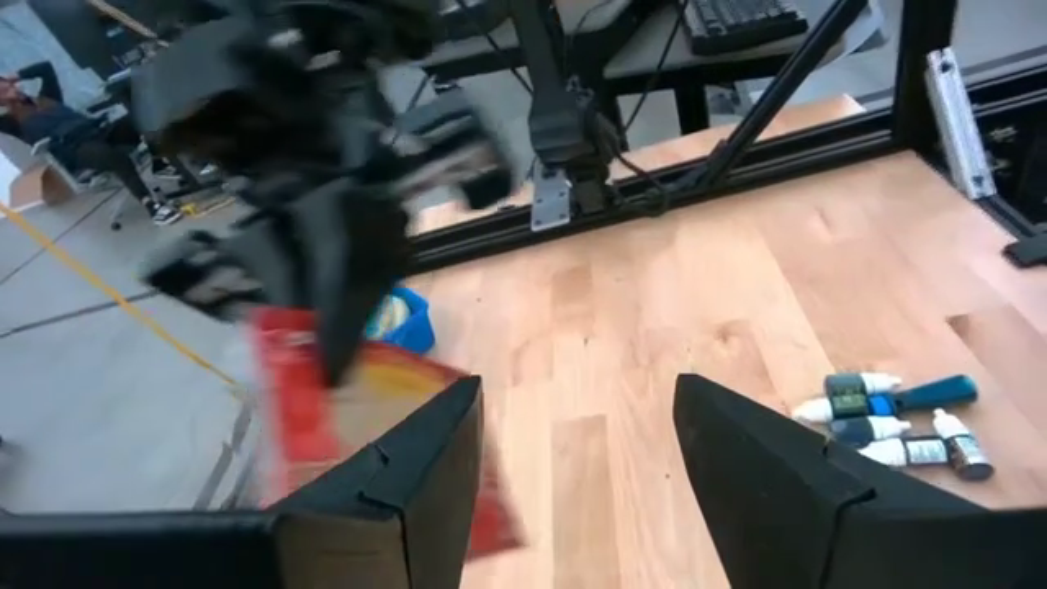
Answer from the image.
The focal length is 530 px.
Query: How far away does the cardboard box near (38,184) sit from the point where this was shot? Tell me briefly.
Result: About 5072 millimeters.
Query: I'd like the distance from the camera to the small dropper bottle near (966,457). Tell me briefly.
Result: Roughly 323 millimeters from the viewpoint.
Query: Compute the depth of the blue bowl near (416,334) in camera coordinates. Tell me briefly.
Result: It's about 568 millimeters away.
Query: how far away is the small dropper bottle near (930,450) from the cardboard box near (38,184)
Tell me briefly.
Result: They're about 6985 millimeters apart.
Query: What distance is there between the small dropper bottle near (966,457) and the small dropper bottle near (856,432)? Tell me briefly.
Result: Just about 58 millimeters.
